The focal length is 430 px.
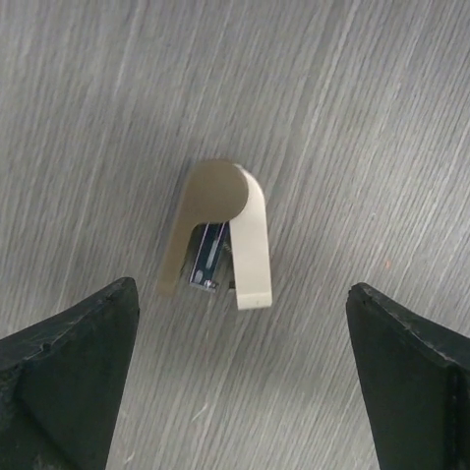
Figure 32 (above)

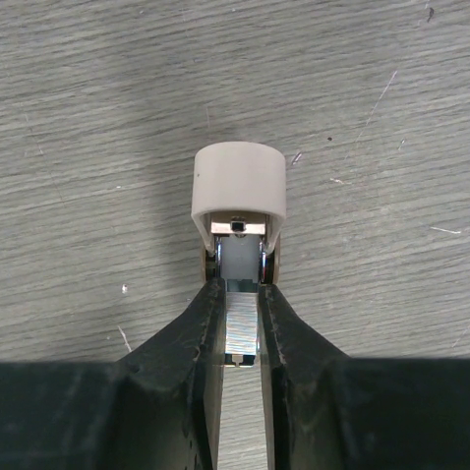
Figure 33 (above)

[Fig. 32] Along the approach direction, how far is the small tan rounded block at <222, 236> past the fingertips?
Along the gripper's pointing direction, the small tan rounded block at <222, 236> lies ahead of the fingertips by 3.7 cm.

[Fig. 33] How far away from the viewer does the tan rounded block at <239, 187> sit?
The tan rounded block at <239, 187> lies at roughly 12.5 cm from the camera.

